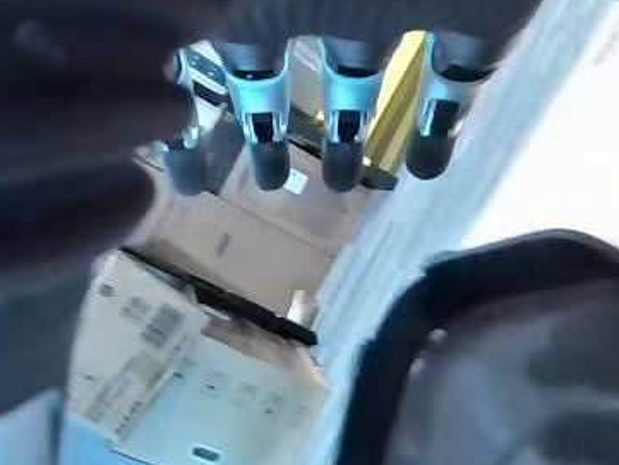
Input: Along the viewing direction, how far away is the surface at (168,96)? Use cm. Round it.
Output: 7 cm
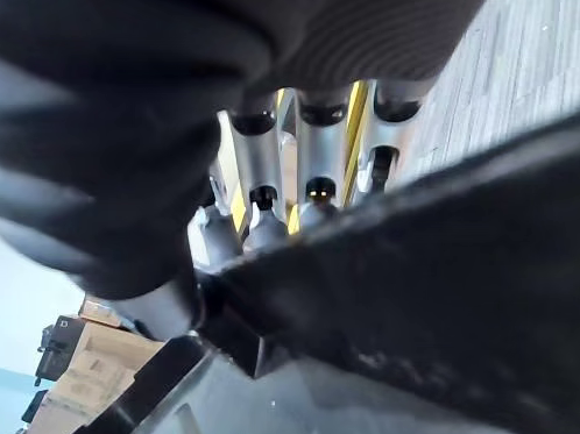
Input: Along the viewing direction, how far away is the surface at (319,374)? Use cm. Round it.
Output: 9 cm
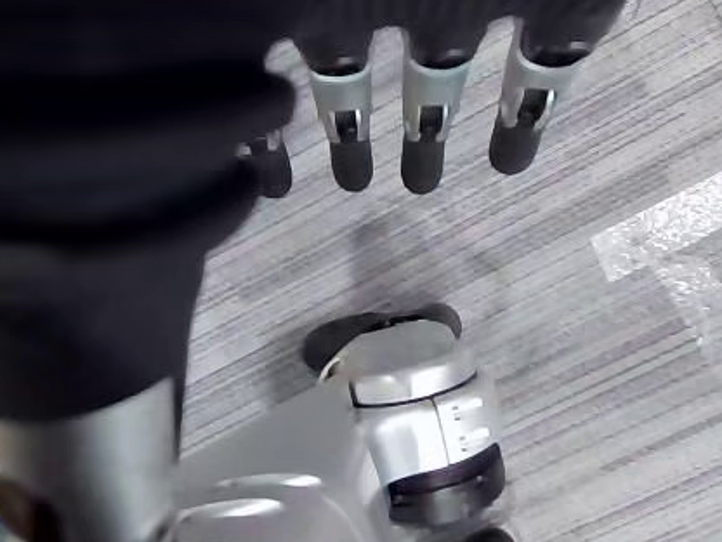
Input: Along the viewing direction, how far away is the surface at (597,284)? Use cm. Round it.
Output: 61 cm
